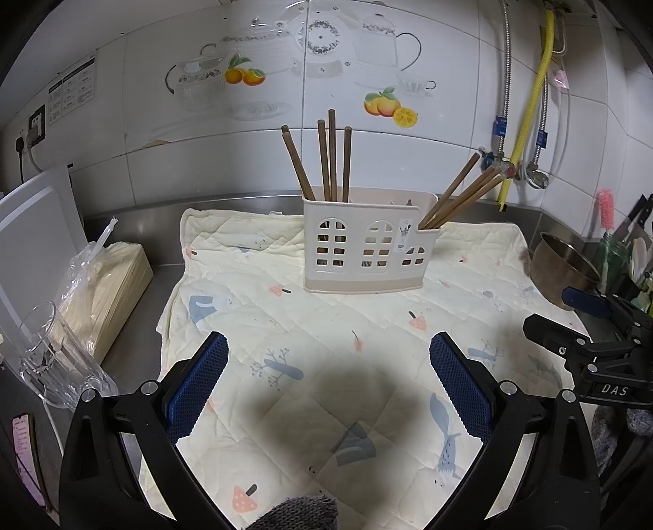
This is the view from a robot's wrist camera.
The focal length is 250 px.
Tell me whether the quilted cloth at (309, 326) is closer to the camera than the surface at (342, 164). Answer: Yes
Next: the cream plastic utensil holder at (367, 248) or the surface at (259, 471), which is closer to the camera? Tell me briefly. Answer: The surface at (259, 471) is the nearer one.
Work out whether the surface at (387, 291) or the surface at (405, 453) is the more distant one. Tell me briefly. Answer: My answer is the surface at (387, 291).
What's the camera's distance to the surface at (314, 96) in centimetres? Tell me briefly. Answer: Close to 33.5 cm.
